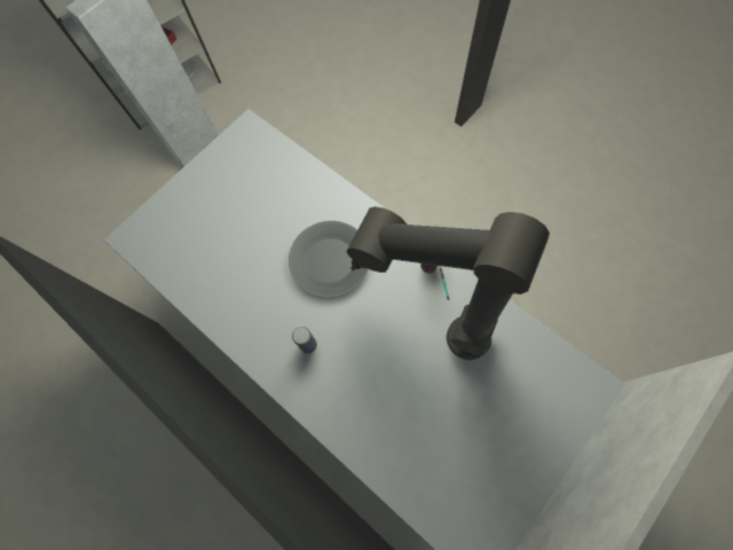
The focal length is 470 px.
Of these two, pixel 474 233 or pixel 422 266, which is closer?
pixel 474 233

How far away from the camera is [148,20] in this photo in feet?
5.812

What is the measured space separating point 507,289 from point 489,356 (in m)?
0.612

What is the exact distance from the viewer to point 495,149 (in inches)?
95.83

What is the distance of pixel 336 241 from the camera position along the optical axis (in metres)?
1.535

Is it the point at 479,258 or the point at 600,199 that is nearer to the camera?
the point at 479,258

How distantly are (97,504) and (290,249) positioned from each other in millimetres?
1396

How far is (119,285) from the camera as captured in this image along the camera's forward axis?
2.256m

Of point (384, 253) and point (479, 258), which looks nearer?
point (479, 258)

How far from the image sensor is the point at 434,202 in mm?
2343

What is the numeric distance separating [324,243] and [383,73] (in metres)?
1.518

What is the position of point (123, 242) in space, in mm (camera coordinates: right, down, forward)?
(-811, -109, 1569)

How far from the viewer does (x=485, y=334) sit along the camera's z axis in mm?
1207

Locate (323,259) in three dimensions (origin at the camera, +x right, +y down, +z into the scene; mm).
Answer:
(-138, -50, 1514)

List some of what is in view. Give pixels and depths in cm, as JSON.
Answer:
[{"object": "can", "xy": [304, 339], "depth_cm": 129.4}, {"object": "plate", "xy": [324, 259], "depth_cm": 151.4}]

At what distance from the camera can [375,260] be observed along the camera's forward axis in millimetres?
990

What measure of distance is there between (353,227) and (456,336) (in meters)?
0.499

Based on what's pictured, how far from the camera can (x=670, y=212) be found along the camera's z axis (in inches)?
89.49
